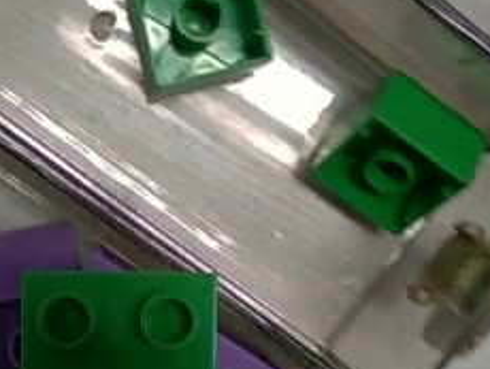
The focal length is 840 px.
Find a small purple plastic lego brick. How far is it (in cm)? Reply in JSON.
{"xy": [246, 363], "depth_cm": 22.1}
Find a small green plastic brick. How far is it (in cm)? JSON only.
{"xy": [118, 346], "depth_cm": 13.8}
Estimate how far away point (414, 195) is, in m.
0.226
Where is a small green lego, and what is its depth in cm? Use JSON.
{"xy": [412, 154], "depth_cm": 21.7}
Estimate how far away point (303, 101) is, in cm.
24.3
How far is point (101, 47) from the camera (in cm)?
23.9
